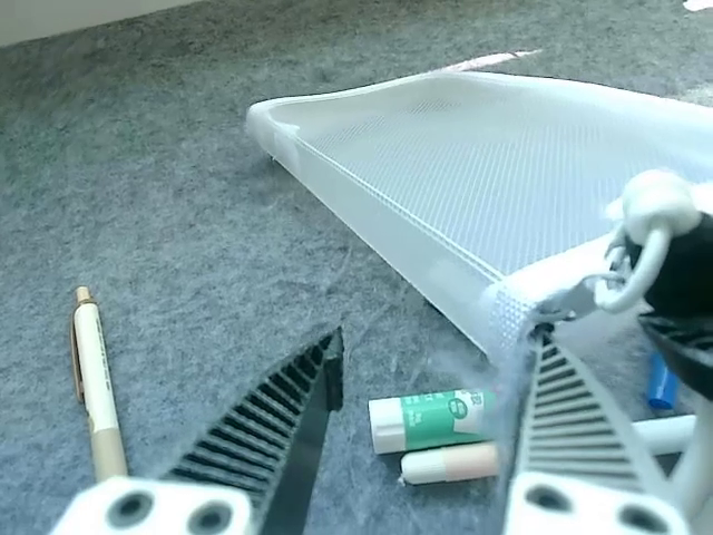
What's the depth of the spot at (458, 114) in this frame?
Around 29.3 centimeters
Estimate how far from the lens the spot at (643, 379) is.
Around 20.2 centimeters
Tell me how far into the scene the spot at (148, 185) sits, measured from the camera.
Around 28.2 centimeters
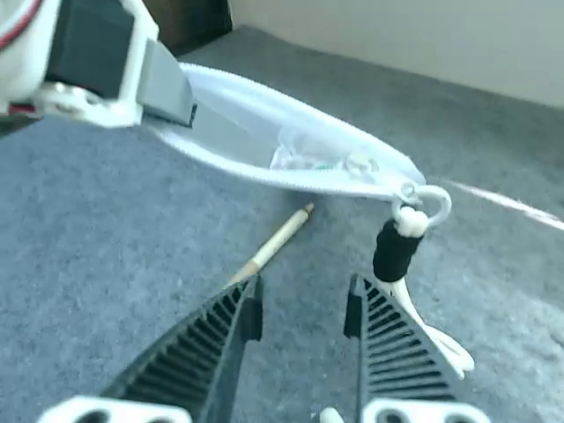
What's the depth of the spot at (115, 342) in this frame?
Around 27.0 centimeters
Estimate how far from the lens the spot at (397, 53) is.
Around 48.8 centimeters
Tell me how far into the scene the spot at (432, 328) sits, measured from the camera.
Around 24.3 centimeters
